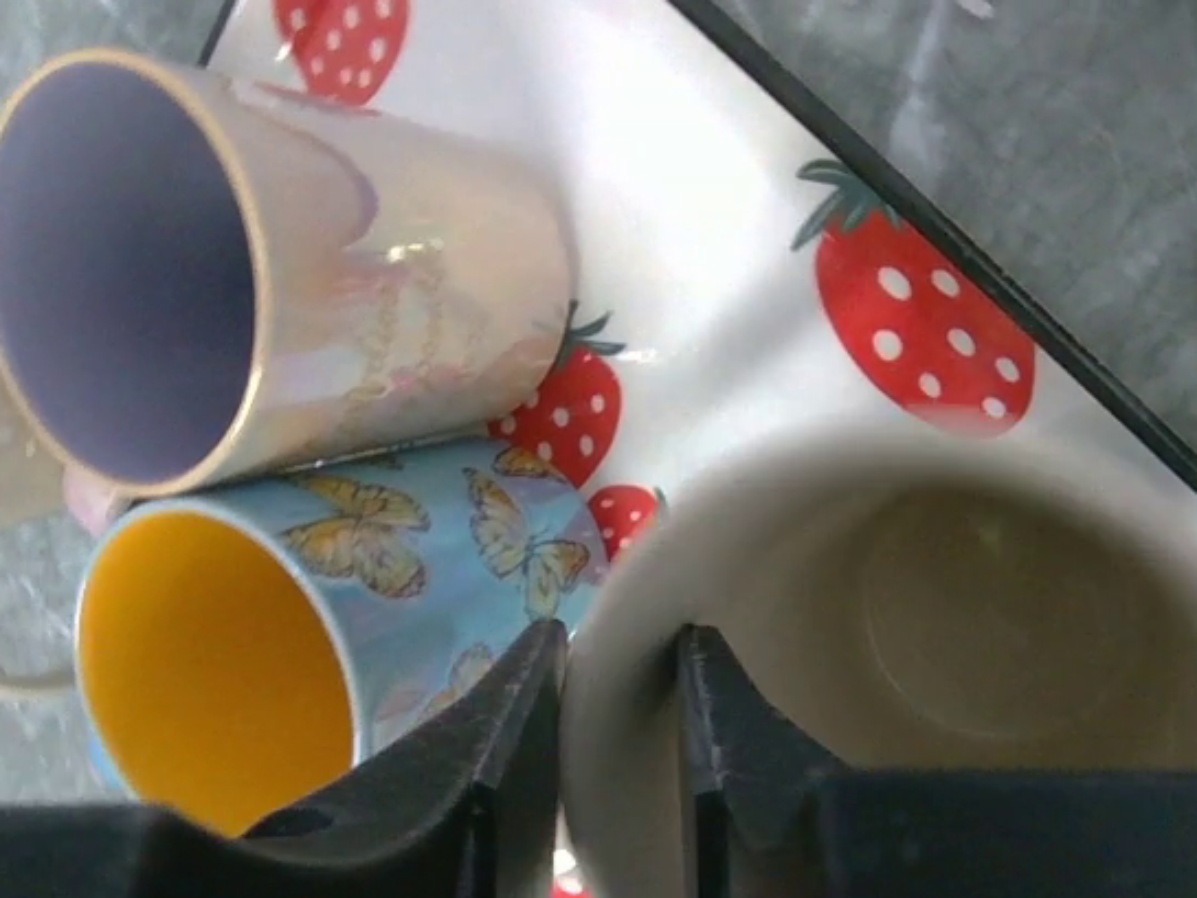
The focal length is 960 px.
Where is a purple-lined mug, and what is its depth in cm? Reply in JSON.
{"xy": [273, 262], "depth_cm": 17.1}
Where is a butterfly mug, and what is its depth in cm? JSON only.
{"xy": [429, 565], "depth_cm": 21.1}
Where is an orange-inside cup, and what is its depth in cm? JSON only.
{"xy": [209, 664], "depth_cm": 23.5}
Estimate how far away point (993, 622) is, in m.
0.229
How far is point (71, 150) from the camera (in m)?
0.195
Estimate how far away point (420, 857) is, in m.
0.065
